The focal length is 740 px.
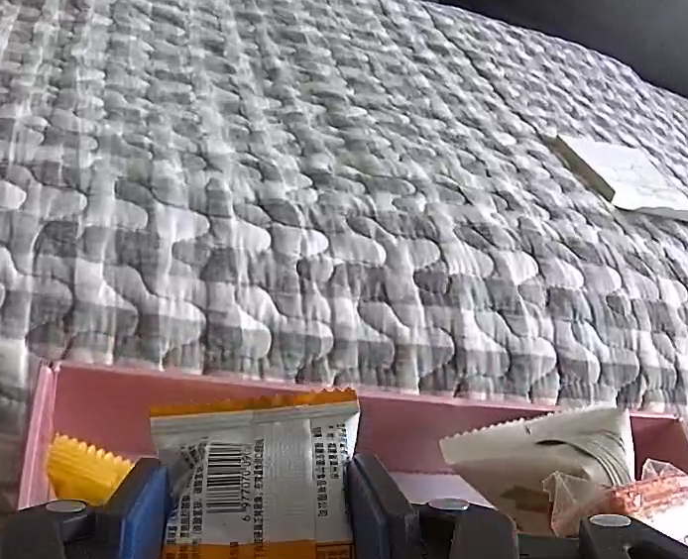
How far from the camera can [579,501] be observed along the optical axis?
0.194 m

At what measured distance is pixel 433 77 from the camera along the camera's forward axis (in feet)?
1.668

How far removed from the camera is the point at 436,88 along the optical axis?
19.34 inches

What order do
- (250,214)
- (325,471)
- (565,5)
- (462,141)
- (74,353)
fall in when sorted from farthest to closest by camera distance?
(565,5)
(462,141)
(250,214)
(74,353)
(325,471)

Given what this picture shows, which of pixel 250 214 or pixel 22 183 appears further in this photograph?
pixel 250 214

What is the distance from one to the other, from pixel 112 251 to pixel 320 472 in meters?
0.157

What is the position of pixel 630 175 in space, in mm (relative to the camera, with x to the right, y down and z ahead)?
(185, -66, 450)

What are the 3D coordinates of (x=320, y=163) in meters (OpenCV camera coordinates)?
(-0.011, -0.057, 0.358)

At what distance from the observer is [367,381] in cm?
28.4

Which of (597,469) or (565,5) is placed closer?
(597,469)

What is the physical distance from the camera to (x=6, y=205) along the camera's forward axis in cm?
26.4

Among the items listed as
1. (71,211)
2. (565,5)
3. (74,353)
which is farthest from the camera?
(565,5)

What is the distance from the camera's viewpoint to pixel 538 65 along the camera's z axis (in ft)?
2.094

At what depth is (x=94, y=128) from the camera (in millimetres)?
321

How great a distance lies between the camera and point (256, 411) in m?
0.156

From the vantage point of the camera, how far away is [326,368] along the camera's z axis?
27.9 cm

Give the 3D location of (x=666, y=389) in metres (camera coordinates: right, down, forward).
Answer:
(0.156, 0.051, 0.331)

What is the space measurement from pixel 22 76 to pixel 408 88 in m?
0.246

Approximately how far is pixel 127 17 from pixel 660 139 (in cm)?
45.1

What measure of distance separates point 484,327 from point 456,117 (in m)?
0.202

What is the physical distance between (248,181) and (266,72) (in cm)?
15.2

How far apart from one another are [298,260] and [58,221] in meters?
0.096
